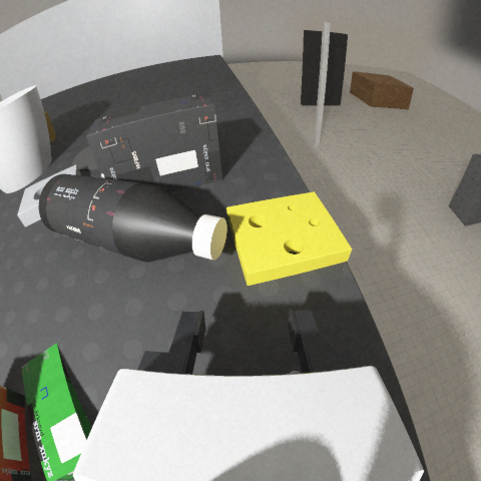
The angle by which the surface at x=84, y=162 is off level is 0°.
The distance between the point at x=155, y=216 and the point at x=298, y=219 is 11.2 cm.
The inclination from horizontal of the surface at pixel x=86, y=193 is 16°.
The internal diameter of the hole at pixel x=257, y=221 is 1.5 cm.
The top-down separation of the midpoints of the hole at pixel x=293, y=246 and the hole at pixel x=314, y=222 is 3.2 cm.
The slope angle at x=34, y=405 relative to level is 11°.
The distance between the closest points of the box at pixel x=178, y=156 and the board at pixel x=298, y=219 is 6.2 cm.
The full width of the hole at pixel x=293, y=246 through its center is 1.5 cm.
